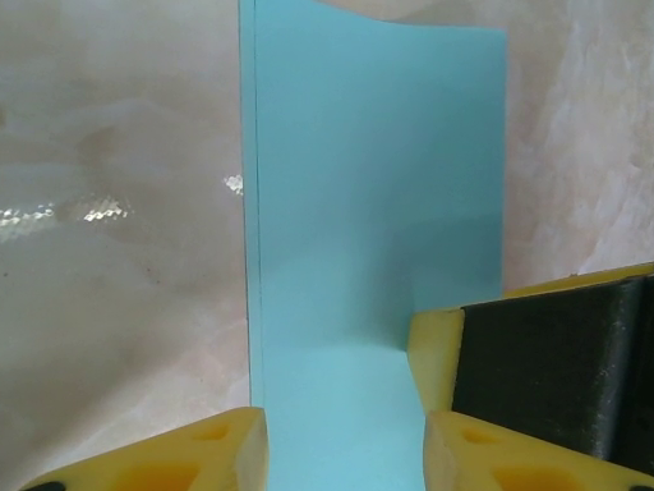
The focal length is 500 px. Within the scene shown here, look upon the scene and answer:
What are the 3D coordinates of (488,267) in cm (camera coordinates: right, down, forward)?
(6.2, 0.9, 19.1)

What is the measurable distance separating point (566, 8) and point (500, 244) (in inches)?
4.39

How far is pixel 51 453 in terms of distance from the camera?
0.10 meters

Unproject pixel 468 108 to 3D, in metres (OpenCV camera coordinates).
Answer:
(0.049, -0.048, 0.174)

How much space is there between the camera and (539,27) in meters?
0.20

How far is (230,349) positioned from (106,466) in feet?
0.17

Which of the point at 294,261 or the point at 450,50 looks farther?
the point at 450,50

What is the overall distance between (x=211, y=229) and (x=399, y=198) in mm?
64

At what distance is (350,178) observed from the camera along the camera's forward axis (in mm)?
140

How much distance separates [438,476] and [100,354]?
0.223 ft

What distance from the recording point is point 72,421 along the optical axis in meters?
0.10

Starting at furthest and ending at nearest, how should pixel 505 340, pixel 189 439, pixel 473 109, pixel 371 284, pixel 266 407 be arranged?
pixel 473 109, pixel 371 284, pixel 266 407, pixel 505 340, pixel 189 439

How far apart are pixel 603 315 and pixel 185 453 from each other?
0.242 feet

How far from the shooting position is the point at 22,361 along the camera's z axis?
0.09 m

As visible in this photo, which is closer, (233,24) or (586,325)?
(586,325)

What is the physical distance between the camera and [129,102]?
0.10 meters

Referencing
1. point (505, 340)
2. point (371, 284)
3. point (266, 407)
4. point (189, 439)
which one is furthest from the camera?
point (371, 284)

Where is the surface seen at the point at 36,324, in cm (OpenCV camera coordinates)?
(-5.3, 1.4, 9.2)

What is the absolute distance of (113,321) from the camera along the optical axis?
0.10 meters

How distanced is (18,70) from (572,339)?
10.9 centimetres

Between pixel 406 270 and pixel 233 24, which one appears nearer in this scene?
pixel 233 24

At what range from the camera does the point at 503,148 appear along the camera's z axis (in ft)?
0.63

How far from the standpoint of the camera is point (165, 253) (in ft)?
0.35
